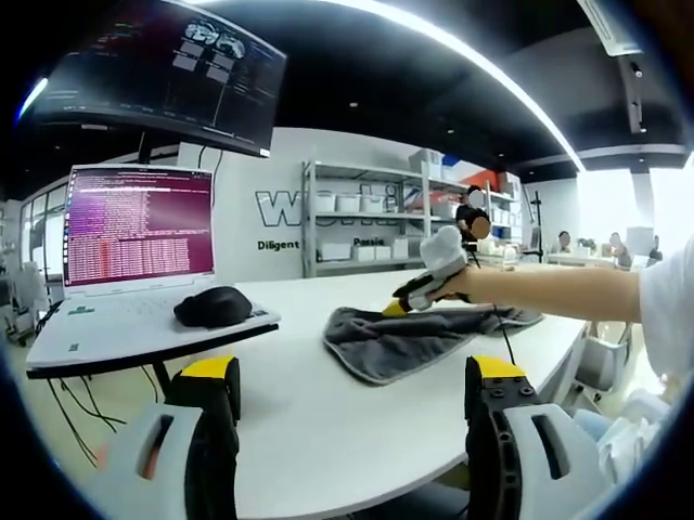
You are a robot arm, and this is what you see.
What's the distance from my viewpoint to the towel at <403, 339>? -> 0.43 m
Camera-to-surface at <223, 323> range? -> 0.22 m
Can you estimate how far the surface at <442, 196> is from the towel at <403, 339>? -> 3.92 m
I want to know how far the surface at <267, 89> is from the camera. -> 0.44 m
